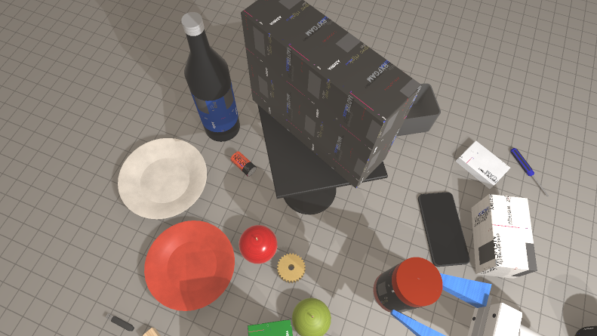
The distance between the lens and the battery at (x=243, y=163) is 79.1 cm.
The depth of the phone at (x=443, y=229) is 76.2 cm.
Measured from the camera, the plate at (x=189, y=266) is 72.4 cm away.
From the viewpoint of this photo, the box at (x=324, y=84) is 41.6 cm away.
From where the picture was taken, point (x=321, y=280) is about 72.4 cm away.
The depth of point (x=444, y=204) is 78.4 cm.
